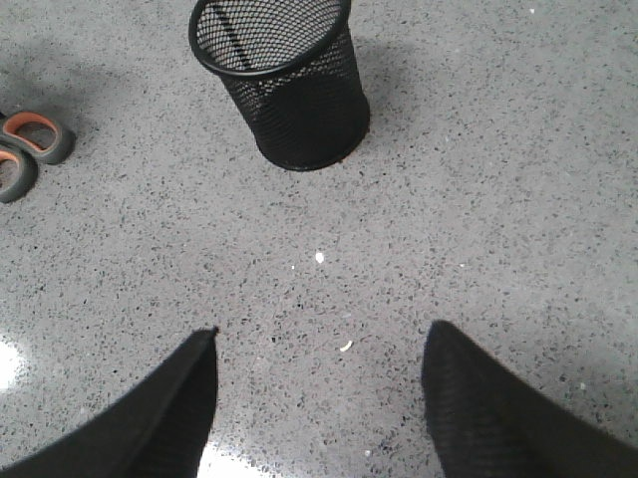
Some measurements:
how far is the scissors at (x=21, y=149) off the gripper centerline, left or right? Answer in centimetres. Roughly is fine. 23 centimetres left
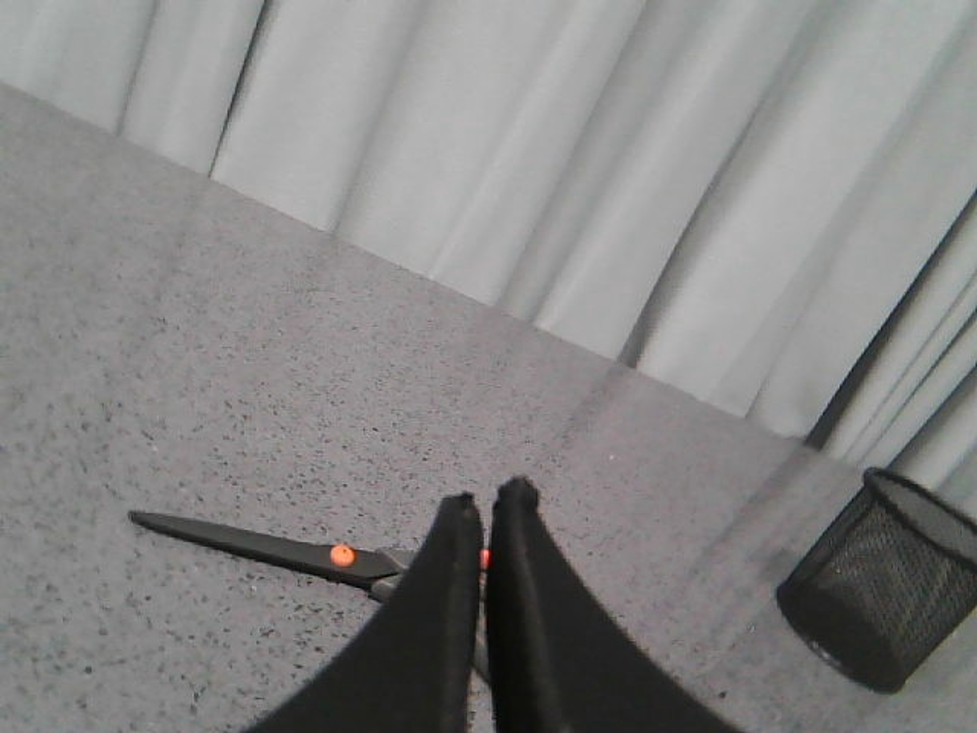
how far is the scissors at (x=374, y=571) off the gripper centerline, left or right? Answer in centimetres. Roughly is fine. 4 centimetres left
